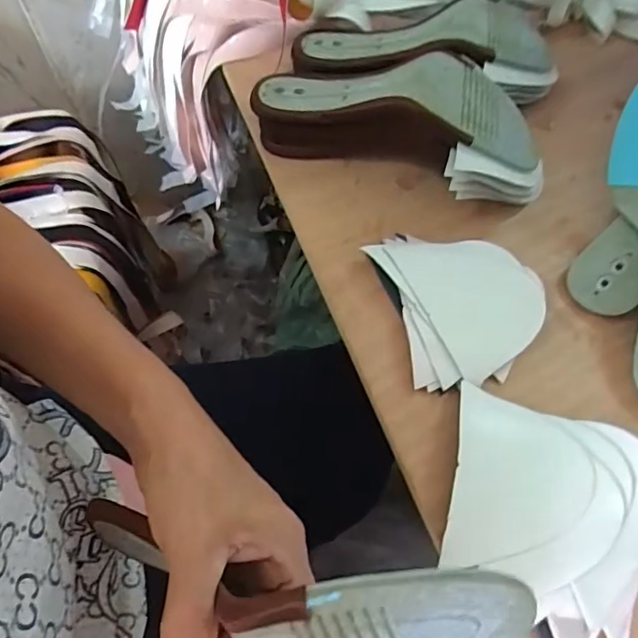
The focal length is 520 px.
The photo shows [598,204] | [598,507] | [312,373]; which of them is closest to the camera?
[598,507]

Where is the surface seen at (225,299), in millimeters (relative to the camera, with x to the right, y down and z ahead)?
(-206, -44, 1137)

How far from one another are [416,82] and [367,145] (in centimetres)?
6.3

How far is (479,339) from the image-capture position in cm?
37.3

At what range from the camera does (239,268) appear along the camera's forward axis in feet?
3.899

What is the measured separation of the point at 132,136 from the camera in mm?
967

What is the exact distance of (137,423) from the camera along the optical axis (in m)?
0.259

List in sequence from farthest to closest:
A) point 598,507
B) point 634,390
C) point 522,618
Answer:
point 634,390, point 598,507, point 522,618

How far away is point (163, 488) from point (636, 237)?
37.9 cm

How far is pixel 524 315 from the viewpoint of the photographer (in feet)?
1.258

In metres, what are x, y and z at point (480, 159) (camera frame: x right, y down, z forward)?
(0.118, -0.117, 0.383)

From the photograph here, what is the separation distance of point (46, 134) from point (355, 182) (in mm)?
485

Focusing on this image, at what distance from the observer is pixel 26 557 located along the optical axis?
215mm

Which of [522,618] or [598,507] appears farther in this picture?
[598,507]

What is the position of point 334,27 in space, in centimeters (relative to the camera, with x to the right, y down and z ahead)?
(1.4, -26.9, 47.5)

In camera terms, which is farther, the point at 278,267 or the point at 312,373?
the point at 278,267

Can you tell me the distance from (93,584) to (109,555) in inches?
0.65

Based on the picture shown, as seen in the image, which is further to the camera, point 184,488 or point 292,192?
point 292,192

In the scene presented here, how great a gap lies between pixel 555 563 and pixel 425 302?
0.181 m

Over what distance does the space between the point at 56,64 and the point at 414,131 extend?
703mm

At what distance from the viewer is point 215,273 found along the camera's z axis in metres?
1.160

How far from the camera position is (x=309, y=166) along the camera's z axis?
0.452 meters

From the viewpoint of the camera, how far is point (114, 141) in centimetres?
98.6
